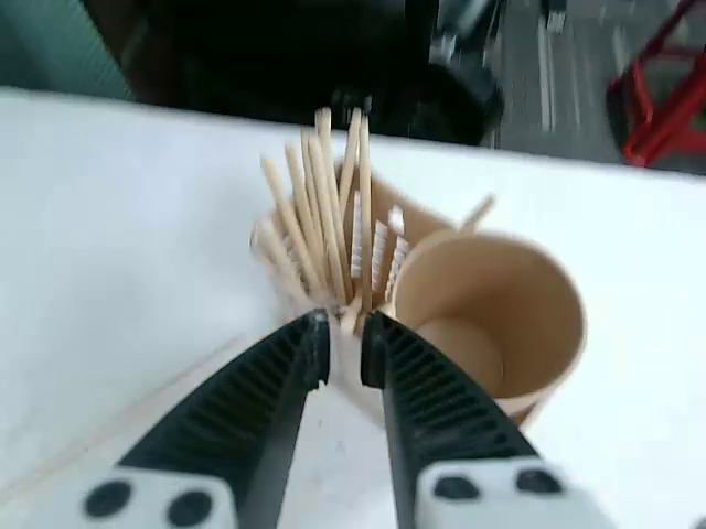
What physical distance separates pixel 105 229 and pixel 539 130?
1.303 m

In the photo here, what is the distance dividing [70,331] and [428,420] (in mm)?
366

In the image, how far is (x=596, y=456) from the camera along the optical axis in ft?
1.107

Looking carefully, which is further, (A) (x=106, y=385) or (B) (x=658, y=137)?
(B) (x=658, y=137)

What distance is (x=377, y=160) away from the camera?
0.450 meters

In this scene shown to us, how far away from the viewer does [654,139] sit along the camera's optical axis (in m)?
1.265

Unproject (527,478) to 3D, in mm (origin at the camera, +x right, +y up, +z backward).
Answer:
(28, -35, -79)

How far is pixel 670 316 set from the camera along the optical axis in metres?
0.382

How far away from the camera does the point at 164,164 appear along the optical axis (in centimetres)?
45.2

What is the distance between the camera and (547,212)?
16.69 inches

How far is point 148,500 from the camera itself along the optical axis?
0.072 metres

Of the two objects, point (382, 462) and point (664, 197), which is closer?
point (382, 462)

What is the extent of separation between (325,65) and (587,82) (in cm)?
115.7

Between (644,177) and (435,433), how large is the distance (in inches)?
17.13

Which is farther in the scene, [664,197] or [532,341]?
[664,197]

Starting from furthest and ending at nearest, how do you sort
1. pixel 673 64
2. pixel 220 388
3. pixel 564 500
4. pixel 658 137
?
pixel 673 64, pixel 658 137, pixel 220 388, pixel 564 500

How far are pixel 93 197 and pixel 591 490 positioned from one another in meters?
0.447

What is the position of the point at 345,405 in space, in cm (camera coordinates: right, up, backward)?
(-0.1, -10.4, -35.4)

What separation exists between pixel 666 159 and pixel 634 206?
112.7cm

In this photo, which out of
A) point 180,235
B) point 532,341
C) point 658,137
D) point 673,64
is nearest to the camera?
point 532,341

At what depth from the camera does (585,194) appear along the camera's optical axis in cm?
43.1

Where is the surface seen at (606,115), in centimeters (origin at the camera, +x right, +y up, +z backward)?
(75.2, 41.4, -145.9)

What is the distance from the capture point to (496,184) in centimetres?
43.7
